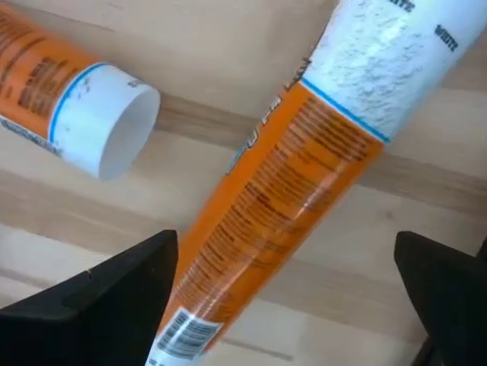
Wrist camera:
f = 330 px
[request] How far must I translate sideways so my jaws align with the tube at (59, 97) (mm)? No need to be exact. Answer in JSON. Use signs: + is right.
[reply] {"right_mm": -87}
